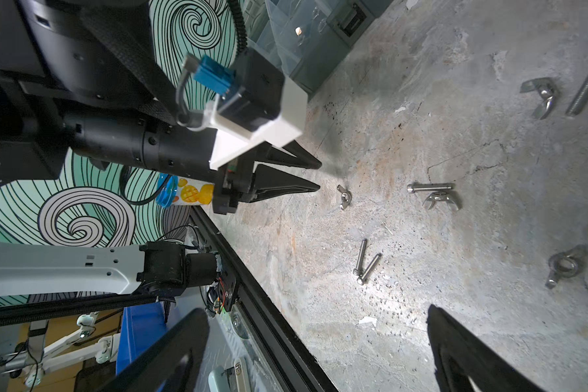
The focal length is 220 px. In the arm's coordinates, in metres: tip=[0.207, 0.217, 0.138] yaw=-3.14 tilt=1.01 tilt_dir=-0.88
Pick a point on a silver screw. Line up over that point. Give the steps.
Silver screw: at (362, 279)
Going straight down, the gripper lands at: (426, 290)
Offset right in the picture ≈ -0.060 m
Offset up in the picture ≈ 0.004 m
Picture right, in the arm's axes = (cos(yaw), sin(yaw)) = (cos(-3.14), sin(-3.14)) = (-1.000, -0.002)
Picture up, in the arm's axes = (-sin(yaw), cos(yaw)) = (0.002, -1.000)
Move = offset right * picture right + offset up * picture up = -0.060 * (-1.000, -0.002) + 0.004 * (0.002, -1.000) = (0.060, -0.004) m
New position = tip + move = (0.207, 0.217) + (0.060, -0.004) = (0.267, 0.213) m
Length of the move = sqrt(0.060^2 + (-0.004)^2) = 0.060 m
Lined up before the move (within 0.02 m)? 0.060 >= 0.02, so no
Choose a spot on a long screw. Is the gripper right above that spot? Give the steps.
Long screw: at (364, 242)
Going straight down, the gripper lands at: (426, 290)
Offset right in the picture ≈ -0.057 m
Offset up in the picture ≈ 0.039 m
Picture right, in the arm's axes = (cos(yaw), sin(yaw)) = (cos(-3.14), sin(-3.14)) = (-1.000, -0.002)
Picture up, in the arm's axes = (-sin(yaw), cos(yaw)) = (0.002, -1.000)
Move = offset right * picture right + offset up * picture up = -0.057 * (-1.000, -0.002) + 0.039 * (0.002, -1.000) = (0.057, -0.039) m
New position = tip + move = (0.207, 0.217) + (0.057, -0.039) = (0.264, 0.178) m
Length of the move = sqrt(0.057^2 + (-0.039)^2) = 0.069 m
Lined up (within 0.02 m)? 0.069 >= 0.02, so no
